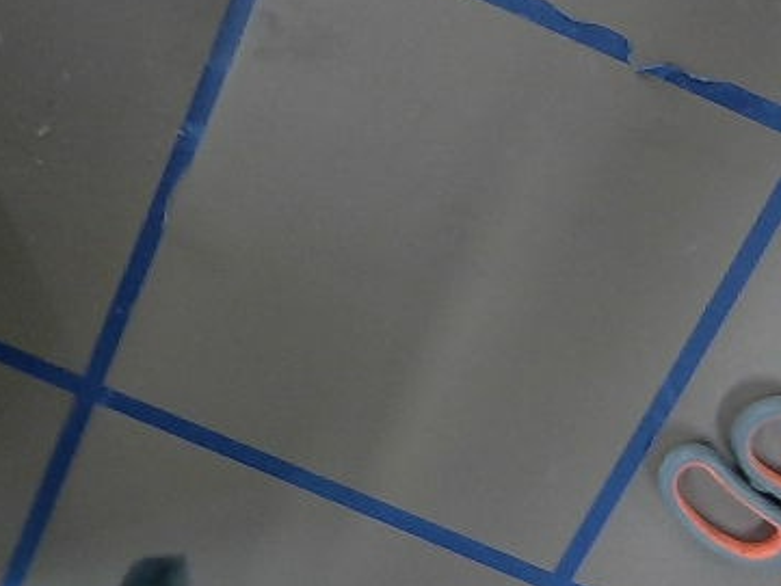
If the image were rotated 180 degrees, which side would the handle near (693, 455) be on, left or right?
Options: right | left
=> left
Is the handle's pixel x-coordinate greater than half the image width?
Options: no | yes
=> yes
